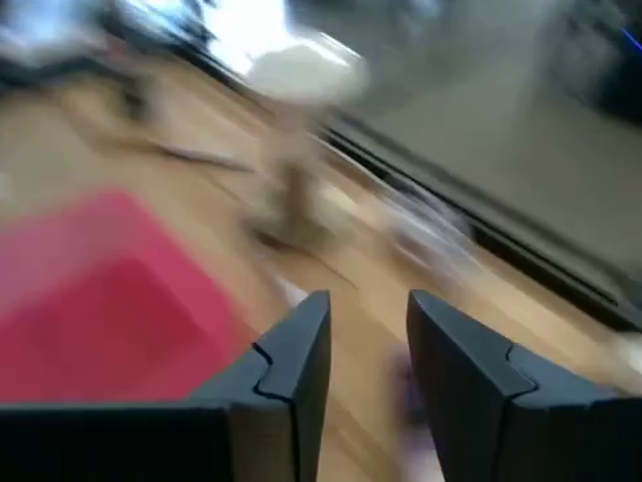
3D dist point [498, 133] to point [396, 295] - 2.01 m.
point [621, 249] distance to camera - 1.60 m.
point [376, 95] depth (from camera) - 2.34 m.
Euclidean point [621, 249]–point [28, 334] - 1.86 m.
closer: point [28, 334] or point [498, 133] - Point [28, 334].
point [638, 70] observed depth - 2.09 m.
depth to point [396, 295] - 0.38 m.
